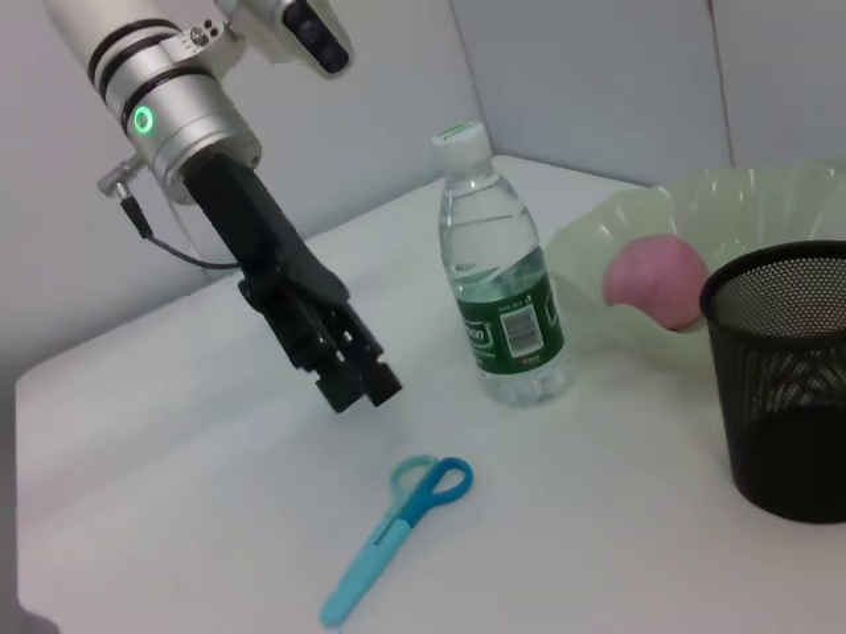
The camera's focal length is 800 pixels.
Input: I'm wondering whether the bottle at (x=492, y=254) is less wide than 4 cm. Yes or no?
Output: No
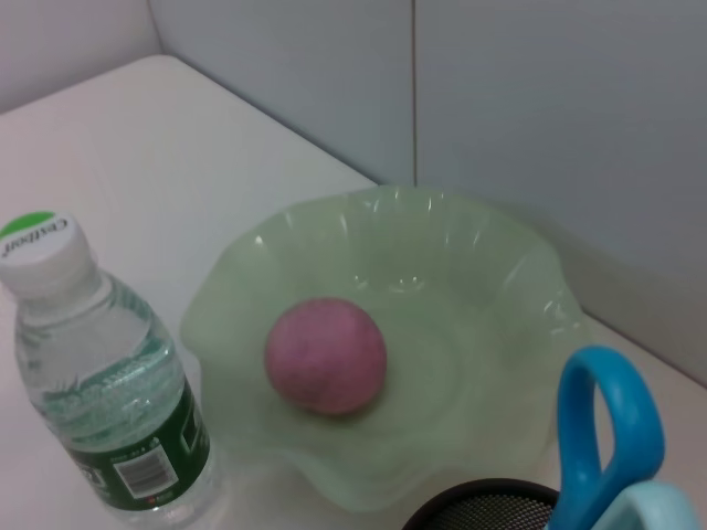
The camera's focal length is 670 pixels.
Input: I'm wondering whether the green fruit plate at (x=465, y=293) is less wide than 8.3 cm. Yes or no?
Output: No
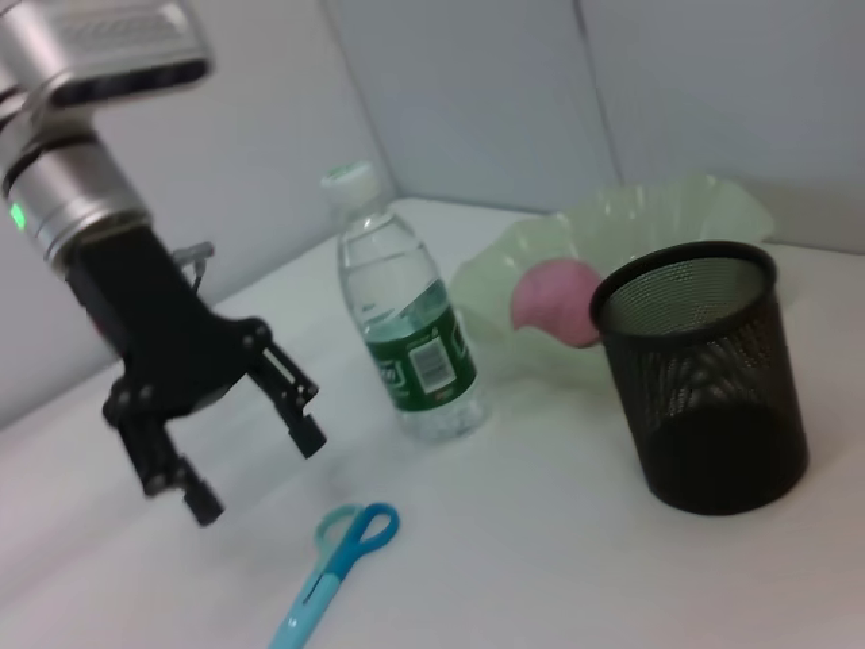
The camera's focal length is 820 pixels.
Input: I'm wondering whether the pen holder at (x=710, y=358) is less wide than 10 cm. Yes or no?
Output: Yes
